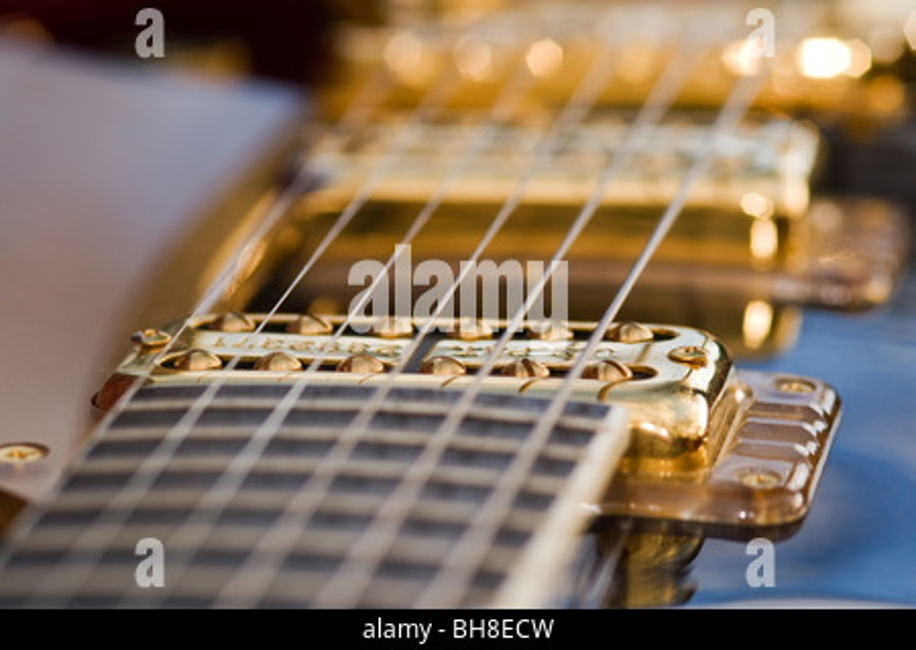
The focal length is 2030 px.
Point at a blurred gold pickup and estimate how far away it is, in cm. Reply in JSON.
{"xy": [554, 174], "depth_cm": 29.2}
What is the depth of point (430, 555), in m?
0.188
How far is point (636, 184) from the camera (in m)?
0.286
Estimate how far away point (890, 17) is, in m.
0.361
